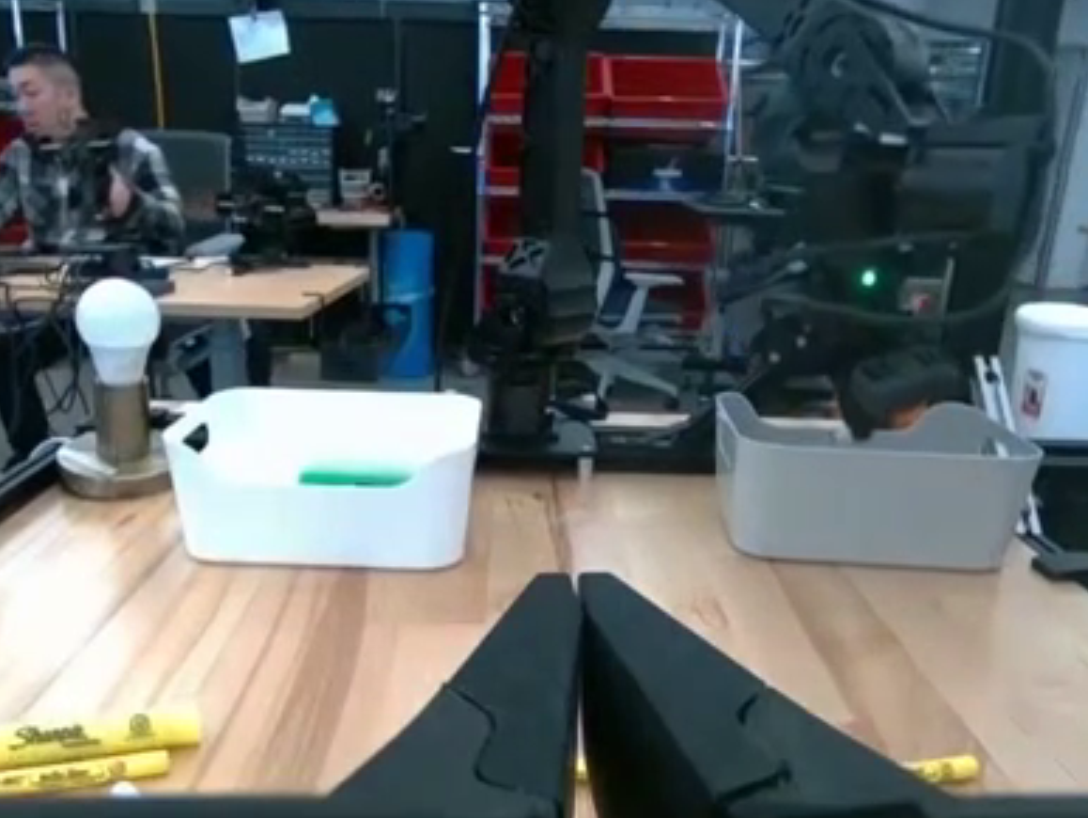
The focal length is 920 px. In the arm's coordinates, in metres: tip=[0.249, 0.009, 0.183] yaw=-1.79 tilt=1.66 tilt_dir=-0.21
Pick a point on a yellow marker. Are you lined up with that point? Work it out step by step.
Yellow marker: at (29, 746)
Going straight down, the gripper lands: below the picture
Error right in the picture ≈ -0.205 m
Error up in the picture ≈ 0.240 m
Picture right, in the arm's axes = (cos(yaw), sin(yaw)) = (cos(-1.79), sin(-1.79)) = (-0.217, -0.976)
Picture up, in the arm's axes = (-sin(yaw), cos(yaw)) = (0.976, -0.217)
Move = error right × picture right + error up × picture up = -0.205 × (-0.217, -0.976) + 0.240 × (0.976, -0.217) = (0.279, 0.148) m
Target = tip + move = (0.249, 0.009) + (0.279, 0.148) = (0.528, 0.157) m
Distance to move = √(0.279² + 0.148²) = 0.316 m
Lined up (within 0.02 m)? 0.316 ≥ 0.02, so no
